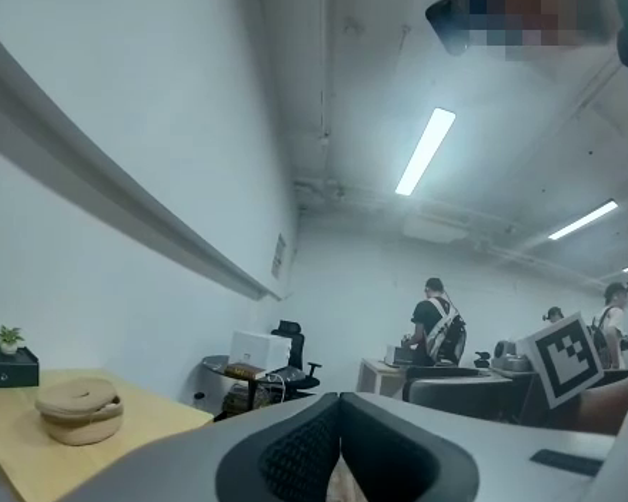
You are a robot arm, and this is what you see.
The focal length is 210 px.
Order the spot at x=493, y=320 and the spot at x=438, y=428 by distance to the camera: which is closest? Reply in plain English.
Between the spot at x=493, y=320 and the spot at x=438, y=428, the lens is nearest to the spot at x=438, y=428.
How far from the camera would you say the spot at x=373, y=127 is, in m? Reply in plain English.
The depth of the spot at x=373, y=127 is 2.20 m.
Determine whether the spot at x=381, y=278 or the spot at x=324, y=140 is closer to the camera. Reply in plain English.
Out of the spot at x=381, y=278 and the spot at x=324, y=140, closest to the camera is the spot at x=324, y=140.
If I'm looking through this camera, how far away is the spot at x=386, y=241, in m? Reply in plain English.
The z-distance from the camera to the spot at x=386, y=241 is 3.80 m.
